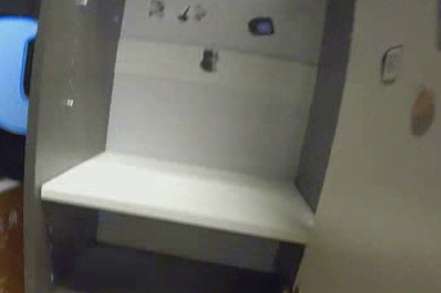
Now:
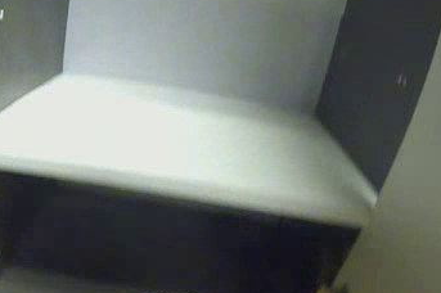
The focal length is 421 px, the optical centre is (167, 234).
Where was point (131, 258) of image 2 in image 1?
[153, 288]
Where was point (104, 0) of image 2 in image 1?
[138, 97]
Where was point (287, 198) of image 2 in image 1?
[256, 222]
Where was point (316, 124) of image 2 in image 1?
[293, 188]
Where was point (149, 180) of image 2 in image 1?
[166, 211]
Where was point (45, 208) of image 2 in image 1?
[88, 253]
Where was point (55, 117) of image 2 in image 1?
[104, 176]
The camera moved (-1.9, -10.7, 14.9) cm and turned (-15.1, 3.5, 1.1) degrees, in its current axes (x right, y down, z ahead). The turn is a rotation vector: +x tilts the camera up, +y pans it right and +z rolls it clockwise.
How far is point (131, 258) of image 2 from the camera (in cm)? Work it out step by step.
Match in image 1: (153, 288)
Lens distortion: too large to triangulate
Depth by eye ≈ 49.8 cm
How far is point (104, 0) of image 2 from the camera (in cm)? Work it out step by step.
Match in image 1: (138, 97)
Lens distortion: too large to triangulate
Depth by eye ≈ 43.1 cm
